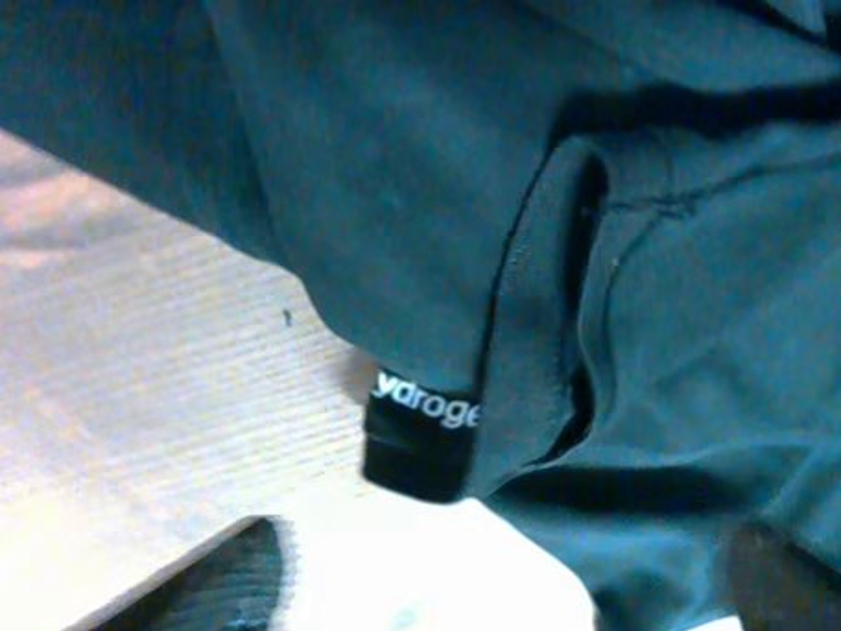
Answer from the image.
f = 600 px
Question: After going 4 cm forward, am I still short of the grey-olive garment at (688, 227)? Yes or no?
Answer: Yes.

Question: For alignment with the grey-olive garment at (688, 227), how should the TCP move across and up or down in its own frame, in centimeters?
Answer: Right: 4.3 cm / up: 3.3 cm.

